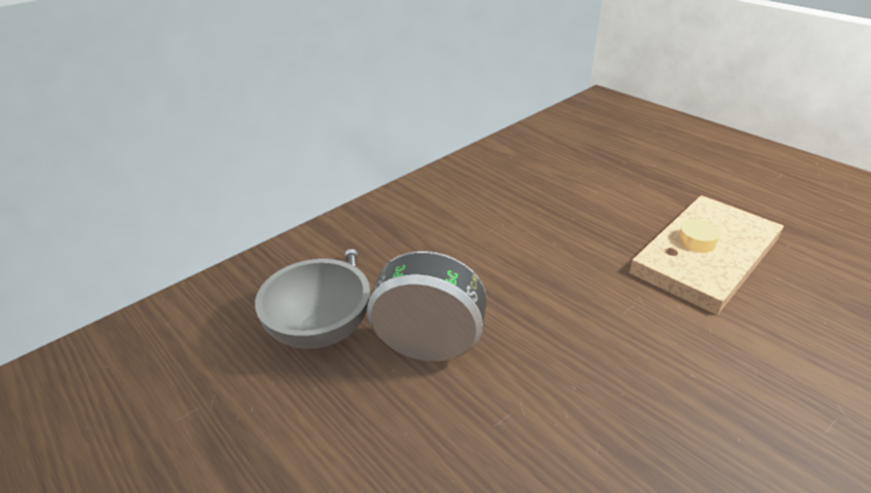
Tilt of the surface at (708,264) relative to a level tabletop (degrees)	0
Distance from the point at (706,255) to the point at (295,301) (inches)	14
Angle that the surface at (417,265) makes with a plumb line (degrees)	82
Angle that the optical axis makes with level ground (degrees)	37
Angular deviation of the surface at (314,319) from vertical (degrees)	89
